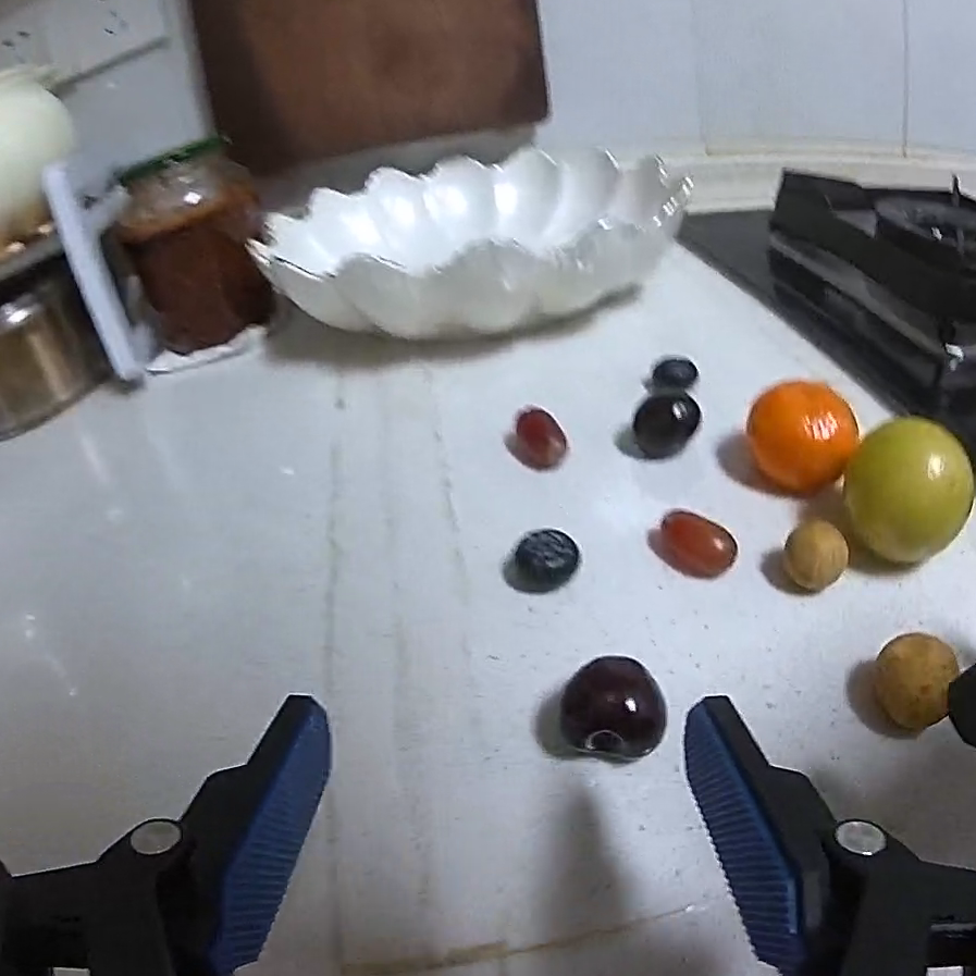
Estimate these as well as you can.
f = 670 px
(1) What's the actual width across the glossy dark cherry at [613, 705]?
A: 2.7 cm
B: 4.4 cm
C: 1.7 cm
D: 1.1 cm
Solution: A
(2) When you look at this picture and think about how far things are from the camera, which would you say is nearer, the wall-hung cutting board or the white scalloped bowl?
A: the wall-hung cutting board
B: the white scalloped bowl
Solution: B
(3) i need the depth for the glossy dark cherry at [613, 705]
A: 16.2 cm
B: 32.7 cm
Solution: A
